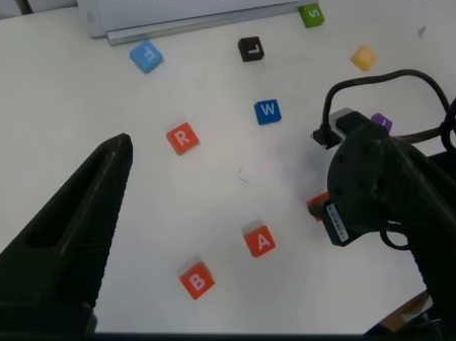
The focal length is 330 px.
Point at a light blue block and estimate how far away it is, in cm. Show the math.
Position in the image: (145, 55)
Edge pixels: (137, 45), (155, 67)
Apparent size = sqrt((155 - 137)**2 + (67 - 45)**2) = 28 px
Real size ~ 3.5 cm
Depth = focal length * real size / apparent size = 330 * 3.5 / 28 = 41.2 cm
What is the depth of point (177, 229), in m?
0.395
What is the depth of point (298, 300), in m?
0.420
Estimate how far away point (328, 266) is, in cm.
44.3
